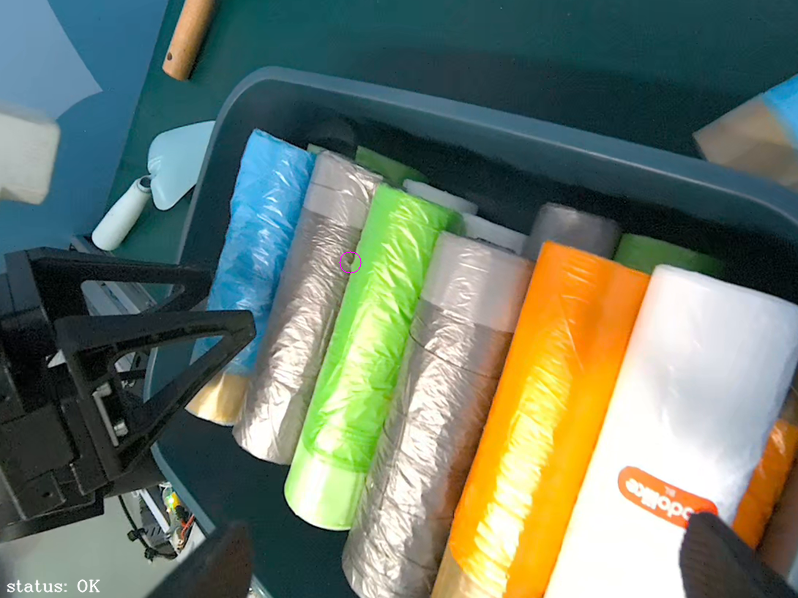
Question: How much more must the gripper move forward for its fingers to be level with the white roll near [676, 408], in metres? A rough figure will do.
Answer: 0.05 m.

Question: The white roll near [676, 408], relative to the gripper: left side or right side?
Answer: Right.

